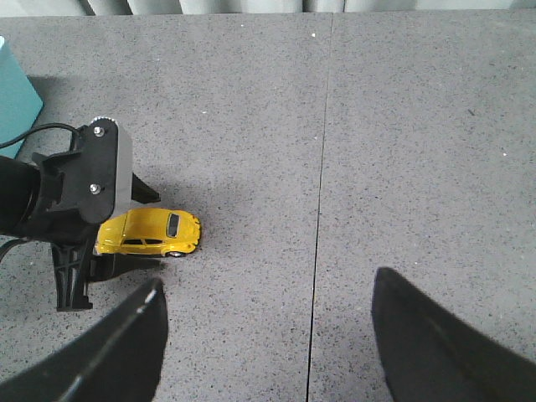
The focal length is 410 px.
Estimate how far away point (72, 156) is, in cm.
30.3
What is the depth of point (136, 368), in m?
0.089
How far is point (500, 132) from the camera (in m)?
0.467
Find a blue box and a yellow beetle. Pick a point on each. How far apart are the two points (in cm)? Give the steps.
Blue box: pixel (21, 104), depth ~ 51.6 cm
Yellow beetle: pixel (152, 232), depth ~ 40.5 cm
Difference across the image ~ 24.2 cm
Depth difference = 51.6 - 40.5 = 11.1 cm
Distance = sqrt(difference across the image**2 + depth difference**2) = sqrt(24.2**2 + 11.1**2) = 26.6 cm
